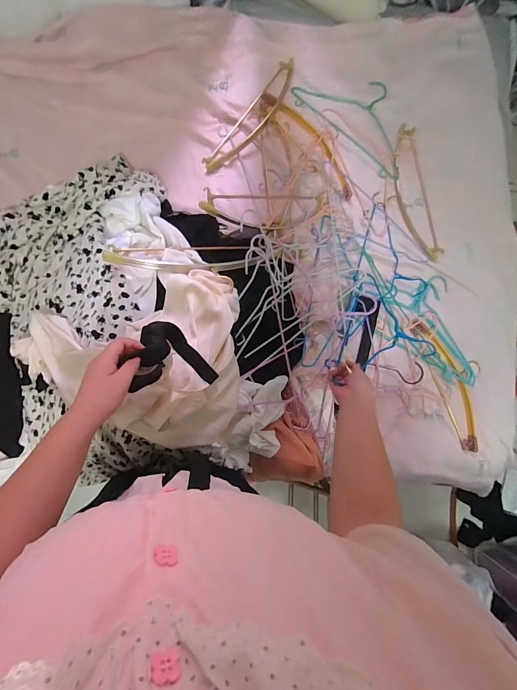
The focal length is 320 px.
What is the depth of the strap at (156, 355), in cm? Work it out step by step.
Opposite edges: (117, 367), (212, 367)
Physical size ≈ 15.3 cm
Size in pixels = 212 - 117 = 95 px
Distance = focal length * physical size / size in pixels = 320 * 15.3 / 95 = 51.5 cm
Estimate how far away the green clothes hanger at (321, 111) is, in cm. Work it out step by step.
Opposite edges: (290, 93), (387, 93)
Physical size ≈ 27.7 cm
Size in pixels = 387 - 290 = 97 px
Distance = focal length * physical size / size in pixels = 320 * 27.7 / 97 = 91.4 cm
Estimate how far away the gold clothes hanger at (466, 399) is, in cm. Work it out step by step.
Opposite edges: (419, 320), (477, 452)
Physical size ≈ 39.1 cm
Size in pixels = sqrt((477 - 419)^2 + (452 - 320)^2) = 144 px
Distance = focal length * physical size / size in pixels = 320 * 39.1 / 144 = 86.9 cm
